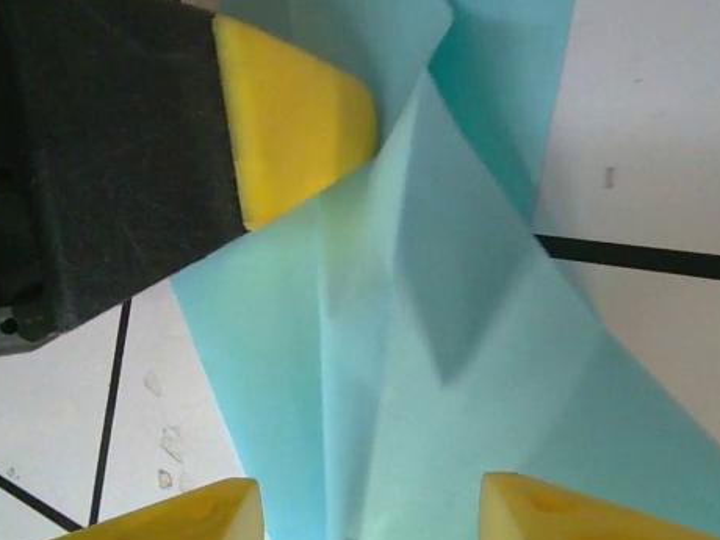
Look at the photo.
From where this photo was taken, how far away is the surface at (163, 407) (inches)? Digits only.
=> 6.5
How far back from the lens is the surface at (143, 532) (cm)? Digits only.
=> 7.2
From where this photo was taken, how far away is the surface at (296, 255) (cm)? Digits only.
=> 14.5
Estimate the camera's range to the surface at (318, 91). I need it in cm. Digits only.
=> 11.3
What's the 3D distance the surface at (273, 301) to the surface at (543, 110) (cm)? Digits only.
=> 7.4
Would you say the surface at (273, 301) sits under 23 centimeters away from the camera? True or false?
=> true
